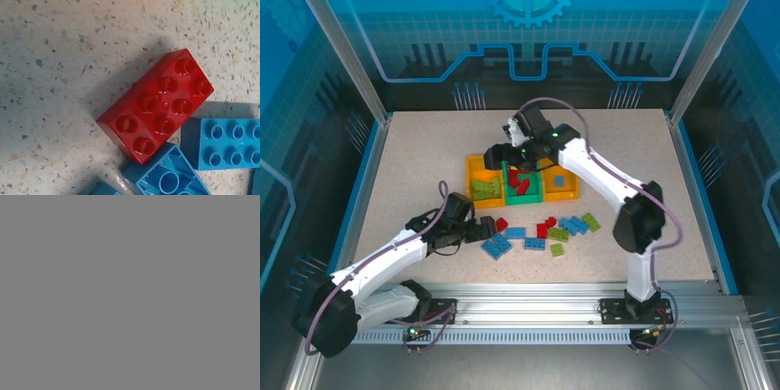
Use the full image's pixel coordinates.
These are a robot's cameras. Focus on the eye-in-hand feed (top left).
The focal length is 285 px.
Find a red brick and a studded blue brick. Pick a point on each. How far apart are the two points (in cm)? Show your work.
Red brick: pixel (157, 106), depth ≈ 15.2 cm
Studded blue brick: pixel (234, 142), depth ≈ 17.4 cm
Difference in the image plane ≈ 5.6 cm
Depth difference = 17.4 − 15.2 = 2.2 cm
Straight-line distance = √(difference in the image plane² + depth difference²) = √(5.6² + 2.2²) = 6.0 cm
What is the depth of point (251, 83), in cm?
20.0
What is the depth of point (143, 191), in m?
0.150
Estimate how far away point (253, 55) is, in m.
0.200
